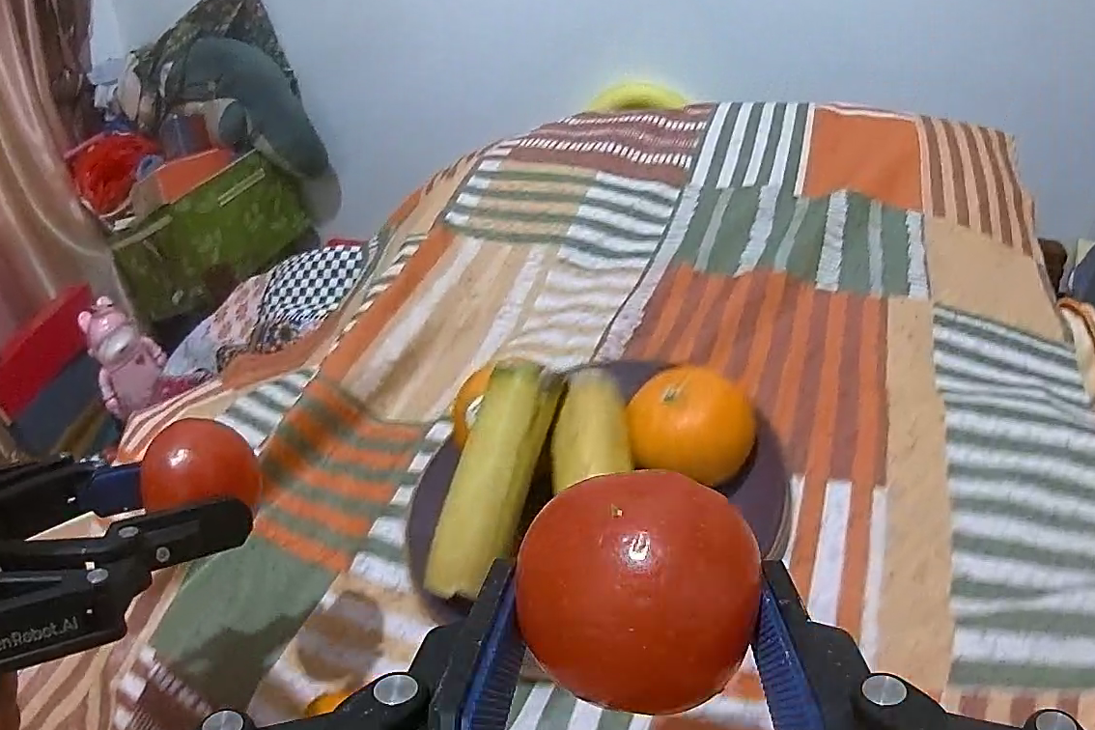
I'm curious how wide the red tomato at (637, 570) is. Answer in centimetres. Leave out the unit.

4.2

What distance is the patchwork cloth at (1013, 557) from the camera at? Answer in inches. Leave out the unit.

9.4

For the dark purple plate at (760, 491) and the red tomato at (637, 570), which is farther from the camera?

dark purple plate

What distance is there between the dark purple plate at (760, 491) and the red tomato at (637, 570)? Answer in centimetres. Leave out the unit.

19.4

